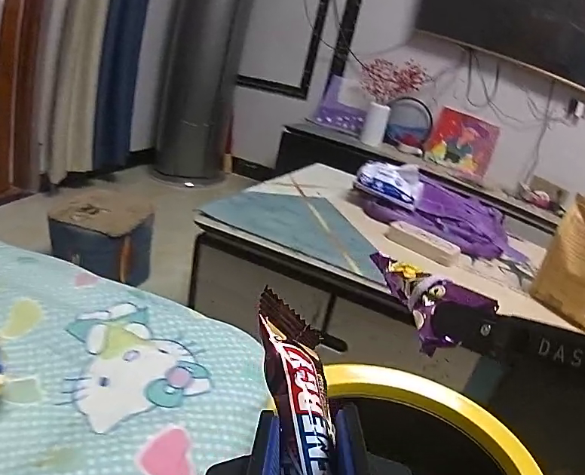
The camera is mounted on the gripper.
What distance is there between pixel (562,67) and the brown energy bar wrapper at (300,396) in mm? 2224 millimetres.
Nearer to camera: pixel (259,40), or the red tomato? Not found.
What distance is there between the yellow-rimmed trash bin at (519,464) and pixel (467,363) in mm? 447 millimetres.
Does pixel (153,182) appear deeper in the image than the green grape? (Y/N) Not in the image.
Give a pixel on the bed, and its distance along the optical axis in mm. (40,329), 284 millimetres
